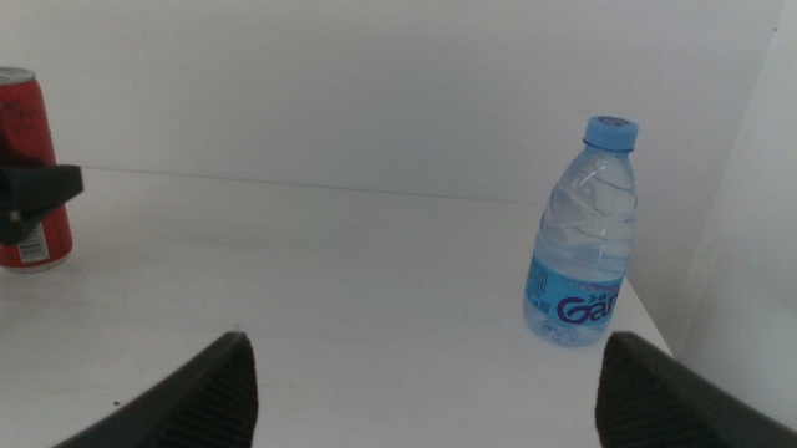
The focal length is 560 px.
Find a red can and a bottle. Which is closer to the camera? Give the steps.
Red can: pixel (42, 250), depth ≈ 44.4 cm
Bottle: pixel (585, 235), depth ≈ 37.1 cm
Comparison: 37.1 < 44.4
Closer to the camera: bottle
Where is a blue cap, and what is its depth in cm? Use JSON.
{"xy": [613, 131], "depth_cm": 34.1}
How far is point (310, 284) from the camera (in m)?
0.465
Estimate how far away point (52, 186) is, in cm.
39.7
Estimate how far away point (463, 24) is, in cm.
54.8
